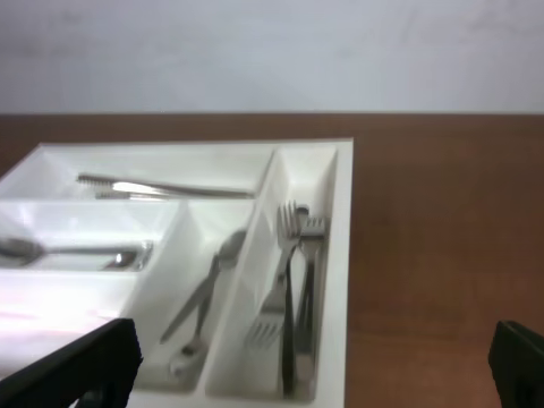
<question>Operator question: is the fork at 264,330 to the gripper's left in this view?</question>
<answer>Yes.</answer>
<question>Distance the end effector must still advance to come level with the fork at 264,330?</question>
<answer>~164 mm.</answer>
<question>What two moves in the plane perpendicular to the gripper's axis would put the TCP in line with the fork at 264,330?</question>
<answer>40 mm to the left, then 154 mm down.</answer>
